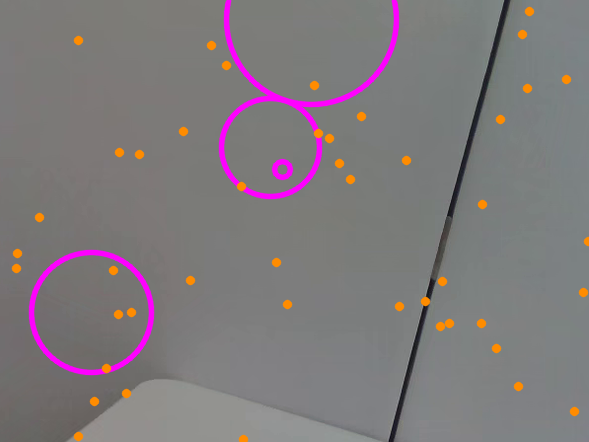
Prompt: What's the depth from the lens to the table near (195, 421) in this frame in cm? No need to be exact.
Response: Roughly 38 cm.

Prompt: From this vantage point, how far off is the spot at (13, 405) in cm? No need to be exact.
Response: 45 cm, roughly.

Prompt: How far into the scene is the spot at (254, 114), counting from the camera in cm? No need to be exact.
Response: Roughly 41 cm from the viewpoint.

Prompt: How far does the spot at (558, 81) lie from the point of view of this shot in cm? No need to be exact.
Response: About 38 cm.

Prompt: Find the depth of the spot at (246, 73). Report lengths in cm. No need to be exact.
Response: The camera is 40 cm from the spot at (246, 73).

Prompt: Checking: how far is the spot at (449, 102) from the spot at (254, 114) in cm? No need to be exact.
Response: That's roughly 13 cm.

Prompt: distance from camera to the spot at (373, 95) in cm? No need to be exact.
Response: That's 39 cm.

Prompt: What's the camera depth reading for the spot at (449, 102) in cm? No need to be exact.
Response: Depth: 39 cm.

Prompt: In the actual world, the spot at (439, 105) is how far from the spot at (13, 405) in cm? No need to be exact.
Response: It comes to 38 cm.

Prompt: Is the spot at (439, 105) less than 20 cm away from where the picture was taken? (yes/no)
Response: no

